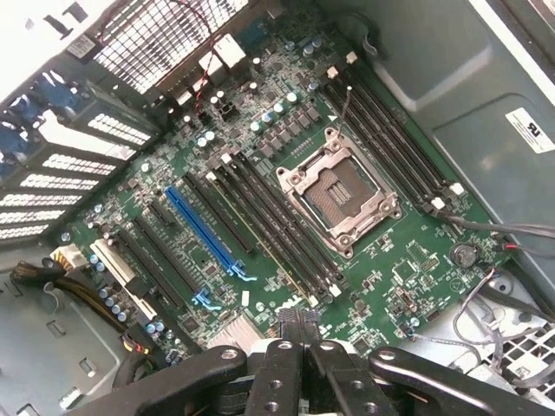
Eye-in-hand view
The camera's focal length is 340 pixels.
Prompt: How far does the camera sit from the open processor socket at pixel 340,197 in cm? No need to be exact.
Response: It's about 31 cm away.

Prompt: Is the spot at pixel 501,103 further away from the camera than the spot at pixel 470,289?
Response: No

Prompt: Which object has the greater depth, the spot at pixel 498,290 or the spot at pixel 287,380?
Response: The spot at pixel 498,290 is deeper.

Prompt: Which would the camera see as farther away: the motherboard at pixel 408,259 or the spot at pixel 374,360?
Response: The motherboard at pixel 408,259 is further away.

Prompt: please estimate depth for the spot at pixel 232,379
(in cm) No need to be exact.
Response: 9 cm or so.

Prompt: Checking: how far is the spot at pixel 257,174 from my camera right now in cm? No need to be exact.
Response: Approximately 31 cm.

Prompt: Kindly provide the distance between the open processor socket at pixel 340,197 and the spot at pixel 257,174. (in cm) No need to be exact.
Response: I'd say 8 cm.

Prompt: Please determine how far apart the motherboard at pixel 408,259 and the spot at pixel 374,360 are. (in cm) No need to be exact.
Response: ~23 cm

